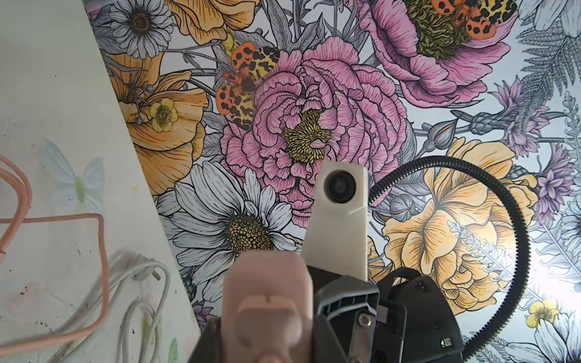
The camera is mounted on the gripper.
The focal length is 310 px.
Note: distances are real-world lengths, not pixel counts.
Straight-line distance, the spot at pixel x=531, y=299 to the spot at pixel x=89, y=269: 31.5 in.
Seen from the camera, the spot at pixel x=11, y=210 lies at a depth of 10.3 in.
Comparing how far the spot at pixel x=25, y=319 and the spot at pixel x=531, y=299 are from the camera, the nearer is the spot at pixel x=25, y=319.
